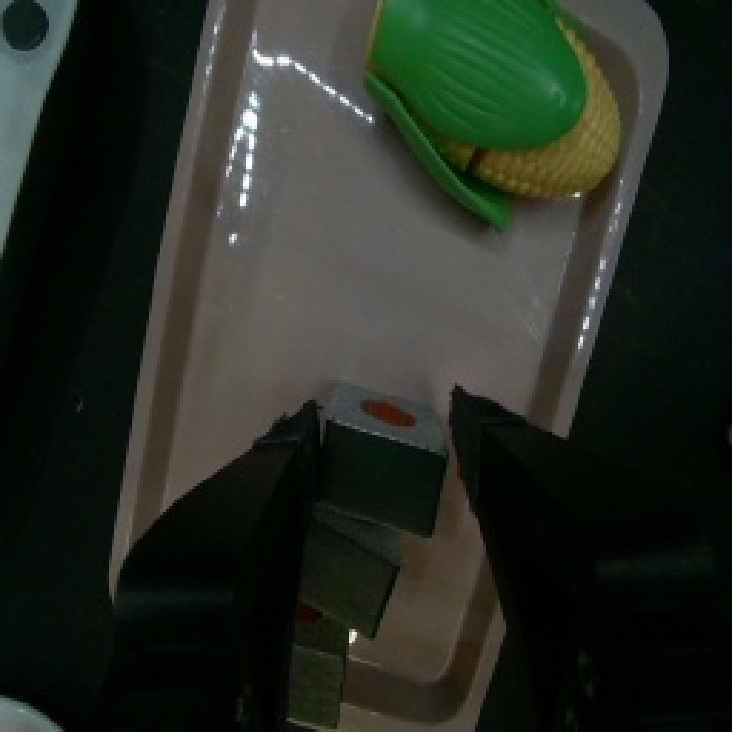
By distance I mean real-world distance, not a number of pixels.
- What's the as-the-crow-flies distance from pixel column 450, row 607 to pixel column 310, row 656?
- 5.9 cm
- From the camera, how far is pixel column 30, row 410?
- 17.6 cm
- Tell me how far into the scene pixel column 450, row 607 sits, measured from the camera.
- 17.2 cm
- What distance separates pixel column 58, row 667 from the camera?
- 18.7 cm
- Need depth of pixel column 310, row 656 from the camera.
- 14.1 cm
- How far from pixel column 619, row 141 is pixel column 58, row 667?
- 25.7 cm
